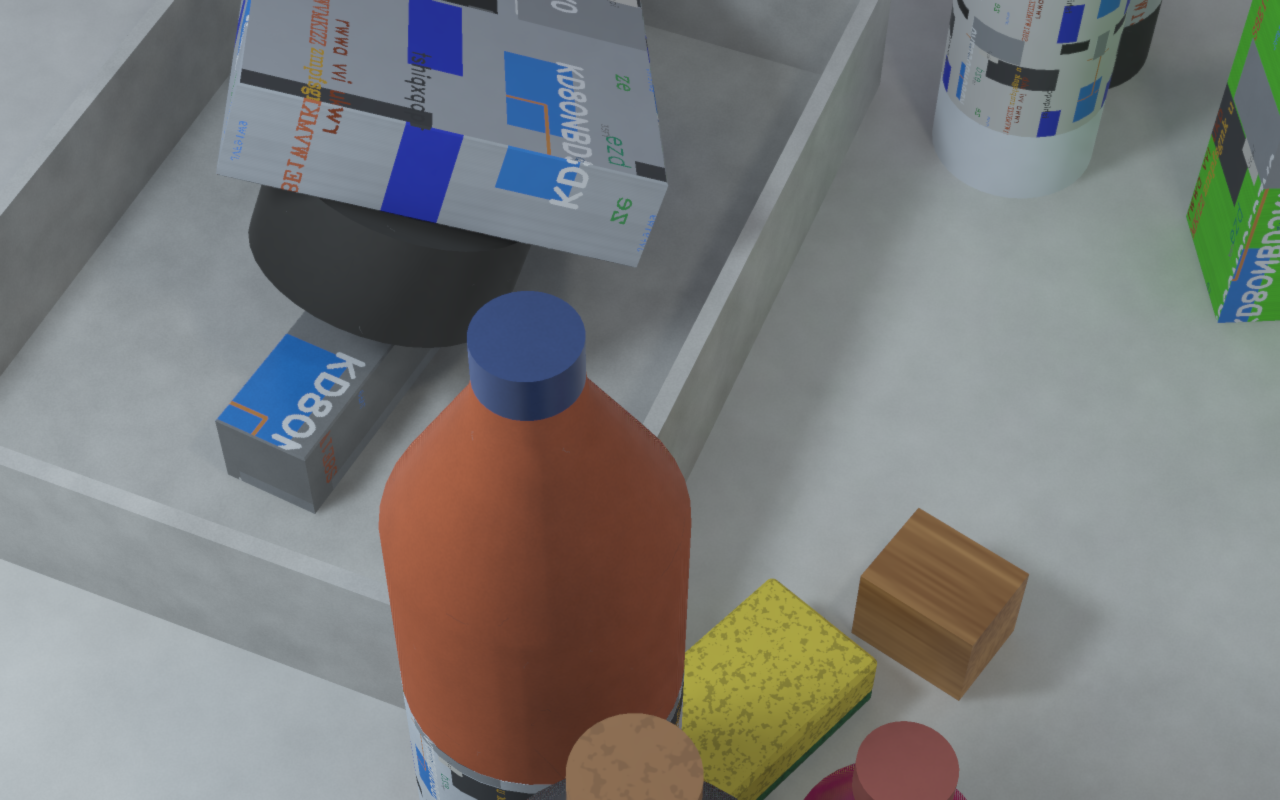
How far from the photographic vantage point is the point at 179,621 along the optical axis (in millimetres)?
851

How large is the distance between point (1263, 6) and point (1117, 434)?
0.612 ft

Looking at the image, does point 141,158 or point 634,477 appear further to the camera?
point 141,158

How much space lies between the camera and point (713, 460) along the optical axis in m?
0.906

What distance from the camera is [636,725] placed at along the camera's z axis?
475mm

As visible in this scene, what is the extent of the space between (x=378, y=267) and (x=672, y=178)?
0.219 m

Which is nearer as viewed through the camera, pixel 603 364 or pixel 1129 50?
pixel 603 364

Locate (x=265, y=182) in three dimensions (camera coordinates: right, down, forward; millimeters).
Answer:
(-141, -82, 812)

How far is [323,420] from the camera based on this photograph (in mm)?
865

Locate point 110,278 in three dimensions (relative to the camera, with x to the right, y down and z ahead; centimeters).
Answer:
(-23.7, -5.4, 96.1)

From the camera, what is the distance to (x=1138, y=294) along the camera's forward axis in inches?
37.99

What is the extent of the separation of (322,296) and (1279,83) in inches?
15.36

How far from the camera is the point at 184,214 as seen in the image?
0.986m

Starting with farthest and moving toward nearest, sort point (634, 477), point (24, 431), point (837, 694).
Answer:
point (24, 431) > point (837, 694) > point (634, 477)

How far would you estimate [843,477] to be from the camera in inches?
35.48

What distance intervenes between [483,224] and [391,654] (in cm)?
16.8

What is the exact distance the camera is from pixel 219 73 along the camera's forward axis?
1032 mm
